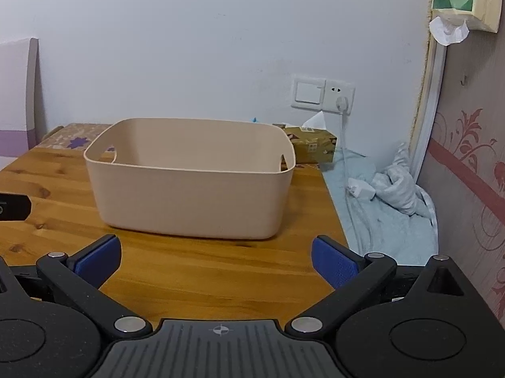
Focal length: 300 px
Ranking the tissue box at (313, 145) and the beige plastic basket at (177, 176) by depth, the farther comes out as the tissue box.
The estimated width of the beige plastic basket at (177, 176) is 26.5 centimetres.
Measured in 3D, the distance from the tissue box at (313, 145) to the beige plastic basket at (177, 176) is 39.3 centimetres.
